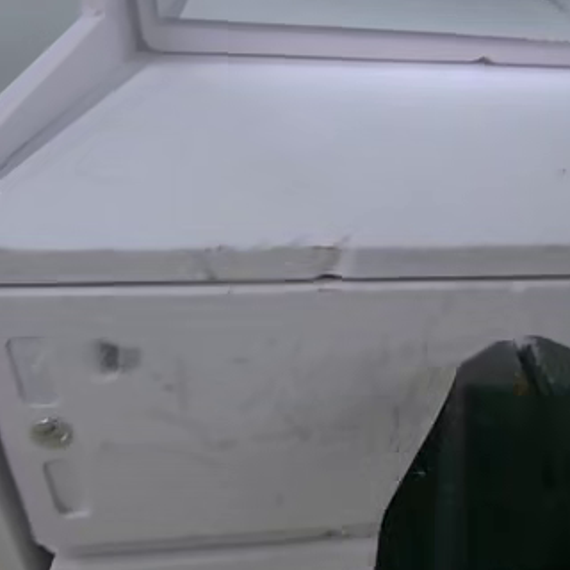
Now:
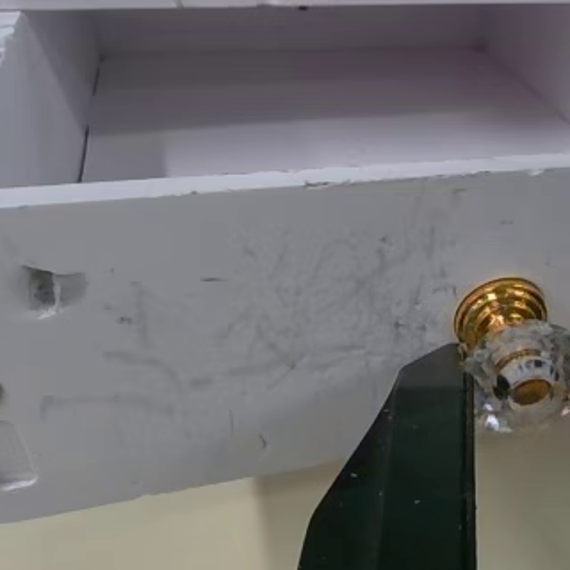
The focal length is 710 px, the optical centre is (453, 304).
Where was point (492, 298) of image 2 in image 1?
moved
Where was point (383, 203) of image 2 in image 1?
moved
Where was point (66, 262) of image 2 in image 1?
moved
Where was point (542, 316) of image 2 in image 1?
moved
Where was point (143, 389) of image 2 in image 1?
moved
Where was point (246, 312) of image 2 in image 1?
moved
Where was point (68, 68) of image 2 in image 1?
hidden
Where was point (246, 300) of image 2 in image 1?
moved
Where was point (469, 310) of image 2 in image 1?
moved
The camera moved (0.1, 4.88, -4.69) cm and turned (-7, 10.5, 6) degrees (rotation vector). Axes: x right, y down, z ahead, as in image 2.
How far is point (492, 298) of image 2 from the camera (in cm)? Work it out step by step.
In image 1: it moved, so can't triangulate
Depth ≈ 9.7 cm
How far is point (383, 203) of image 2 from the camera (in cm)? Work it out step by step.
In image 1: it moved, so can't triangulate
Depth ≈ 8.7 cm
